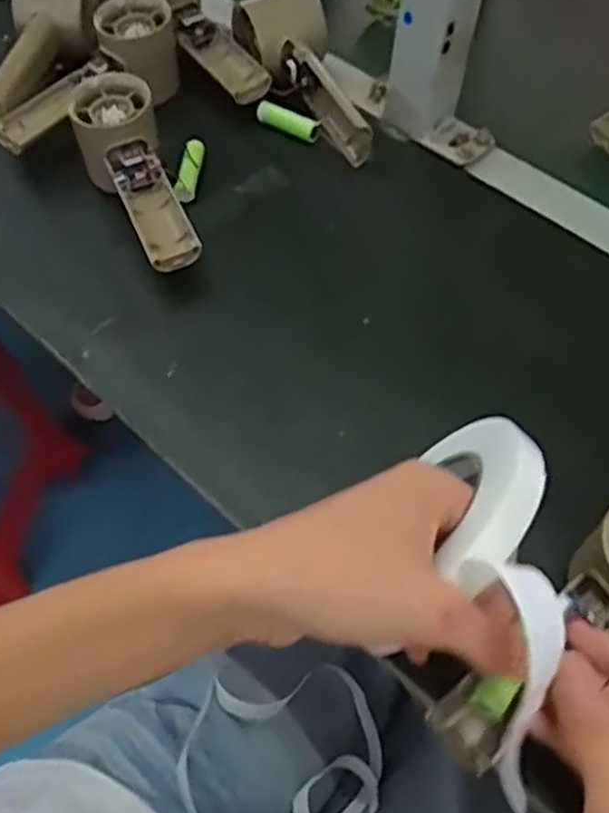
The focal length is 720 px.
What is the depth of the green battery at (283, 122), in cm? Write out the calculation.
Edge pixels: (256, 108), (318, 135)
Physical size ~ 5.0 cm
Apparent size = sqrt((318 - 256)**2 + (135 - 108)**2) = 68 px
Distance from the camera = focal length * physical size / apparent size = 720 * 5.0 / 68 = 52.9 cm
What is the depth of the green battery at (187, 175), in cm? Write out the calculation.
Edge pixels: (198, 138), (182, 204)
Physical size ~ 4.8 cm
Apparent size = sqrt((198 - 182)**2 + (204 - 138)**2) = 68 px
Distance from the camera = focal length * physical size / apparent size = 720 * 4.8 / 68 = 50.8 cm
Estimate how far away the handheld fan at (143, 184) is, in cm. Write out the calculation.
Edge pixels: (99, 74), (166, 273)
Physical size ~ 14.2 cm
Apparent size = sqrt((166 - 99)**2 + (273 - 74)**2) = 210 px
Distance from the camera = focal length * physical size / apparent size = 720 * 14.2 / 210 = 48.7 cm
